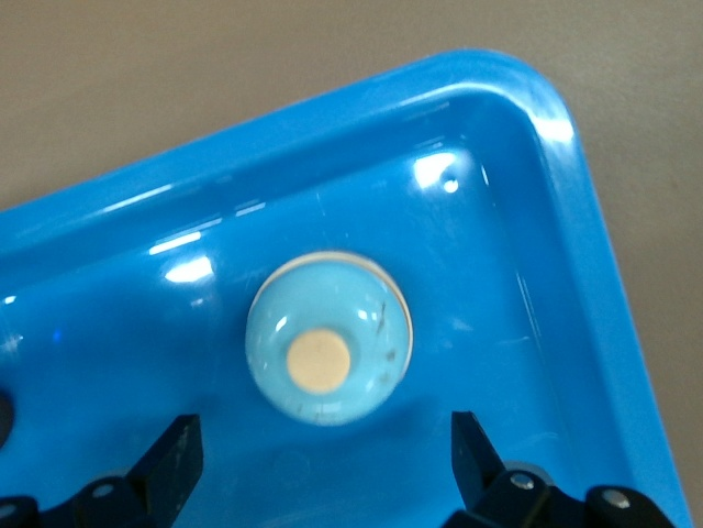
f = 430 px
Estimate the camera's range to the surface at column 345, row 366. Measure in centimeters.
About 13.1 cm.

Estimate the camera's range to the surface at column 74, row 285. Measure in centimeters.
About 17.9 cm.

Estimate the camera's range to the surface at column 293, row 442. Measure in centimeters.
About 18.1 cm.

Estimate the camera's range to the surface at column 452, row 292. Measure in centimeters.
About 17.1 cm.

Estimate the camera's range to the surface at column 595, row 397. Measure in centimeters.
About 14.8 cm.

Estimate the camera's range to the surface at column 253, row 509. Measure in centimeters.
About 18.4 cm.

